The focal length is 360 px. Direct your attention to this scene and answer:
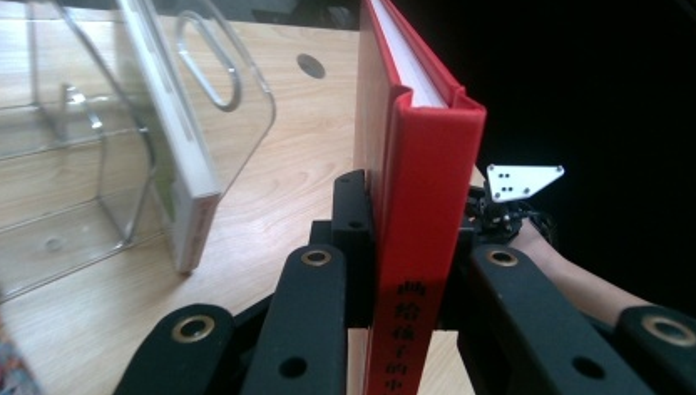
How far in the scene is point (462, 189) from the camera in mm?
61

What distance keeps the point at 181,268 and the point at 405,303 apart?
0.850 feet

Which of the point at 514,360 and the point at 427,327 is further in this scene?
the point at 427,327

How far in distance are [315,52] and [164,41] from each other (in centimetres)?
37.8

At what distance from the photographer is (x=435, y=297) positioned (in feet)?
0.240

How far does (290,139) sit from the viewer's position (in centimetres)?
44.6

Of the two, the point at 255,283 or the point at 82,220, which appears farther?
the point at 255,283

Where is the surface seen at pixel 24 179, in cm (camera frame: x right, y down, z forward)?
(-23.9, -1.3, 26.7)

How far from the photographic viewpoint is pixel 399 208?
6.3 cm

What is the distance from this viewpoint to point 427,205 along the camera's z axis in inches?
2.45

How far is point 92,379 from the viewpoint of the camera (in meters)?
0.232

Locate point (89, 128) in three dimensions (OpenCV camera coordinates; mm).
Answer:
(-224, -60, 312)

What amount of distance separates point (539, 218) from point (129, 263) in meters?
0.437

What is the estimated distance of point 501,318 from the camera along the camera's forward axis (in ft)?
0.200

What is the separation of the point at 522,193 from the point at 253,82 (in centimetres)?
31.9

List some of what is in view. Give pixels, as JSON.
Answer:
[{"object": "clear plastic stand", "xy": [96, 121]}]

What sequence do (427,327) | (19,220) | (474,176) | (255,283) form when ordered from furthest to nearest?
(474,176), (255,283), (19,220), (427,327)

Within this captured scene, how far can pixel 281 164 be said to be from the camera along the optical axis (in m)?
0.416
